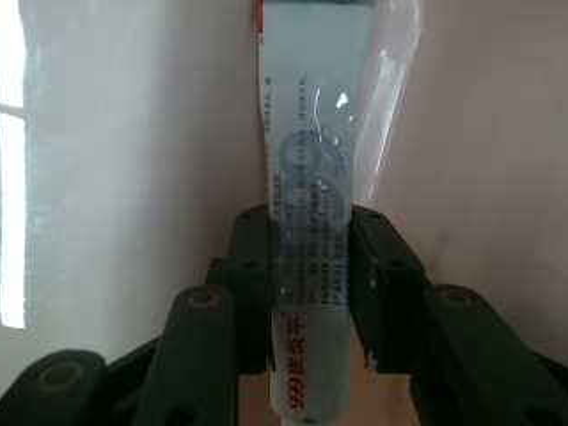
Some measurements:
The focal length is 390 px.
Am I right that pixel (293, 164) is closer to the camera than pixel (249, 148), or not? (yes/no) yes
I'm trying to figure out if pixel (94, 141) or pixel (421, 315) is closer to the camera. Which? pixel (421, 315)
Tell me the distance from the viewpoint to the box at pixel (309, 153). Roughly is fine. roughly 90 millimetres
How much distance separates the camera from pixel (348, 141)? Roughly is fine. roughly 91 millimetres
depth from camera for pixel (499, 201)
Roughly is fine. roughly 96 millimetres
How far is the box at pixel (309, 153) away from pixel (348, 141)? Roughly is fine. roughly 10 millimetres
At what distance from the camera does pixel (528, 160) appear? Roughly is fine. roughly 90 millimetres
